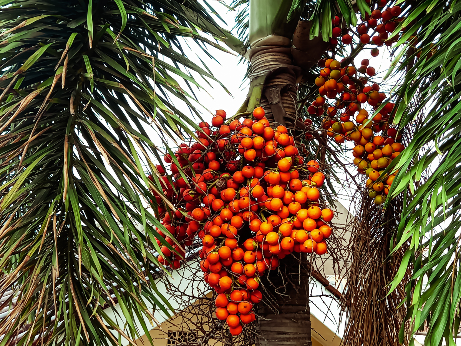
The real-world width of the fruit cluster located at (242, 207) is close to 0.5 metres.
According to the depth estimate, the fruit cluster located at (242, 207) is 1.5 metres from the camera.
